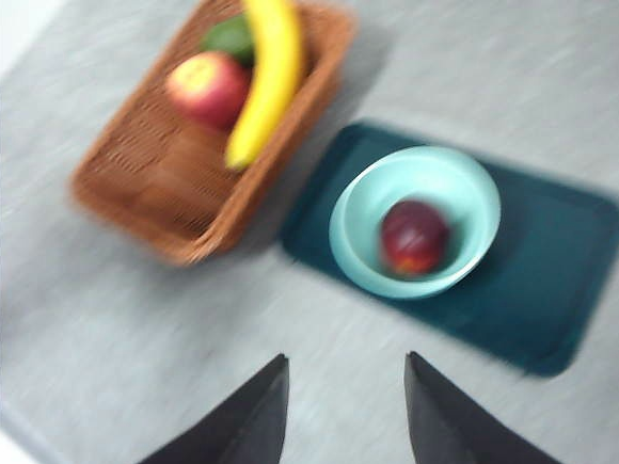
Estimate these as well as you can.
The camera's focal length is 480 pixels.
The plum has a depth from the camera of 35.8 centimeters.
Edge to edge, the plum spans 5.2 centimeters.
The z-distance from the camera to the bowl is 38.1 centimeters.
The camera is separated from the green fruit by 49.6 centimeters.
